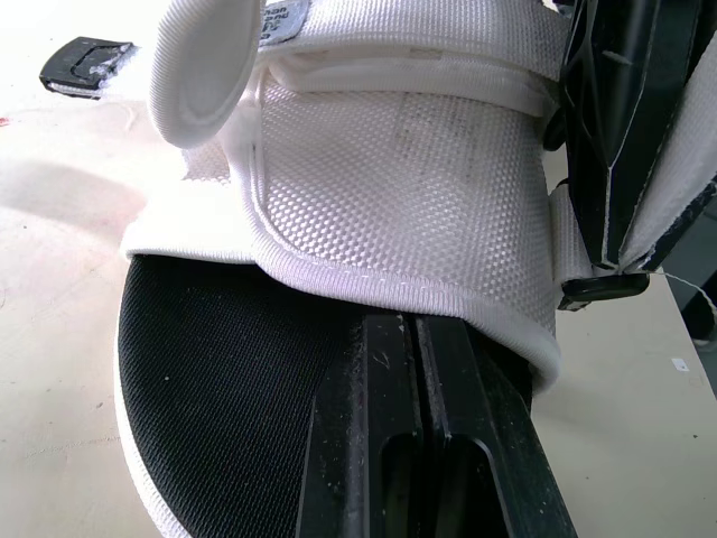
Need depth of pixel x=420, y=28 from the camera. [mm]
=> 87 millimetres, roughly.
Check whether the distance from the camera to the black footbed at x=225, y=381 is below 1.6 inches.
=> no
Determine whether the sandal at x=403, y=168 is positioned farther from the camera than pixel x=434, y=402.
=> yes
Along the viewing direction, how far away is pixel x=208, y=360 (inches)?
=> I'd estimate 3.5 inches.
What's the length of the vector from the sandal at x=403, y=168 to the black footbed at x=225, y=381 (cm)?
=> Straight line: 5.7 centimetres.
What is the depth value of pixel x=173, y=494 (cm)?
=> Around 7.8 centimetres.
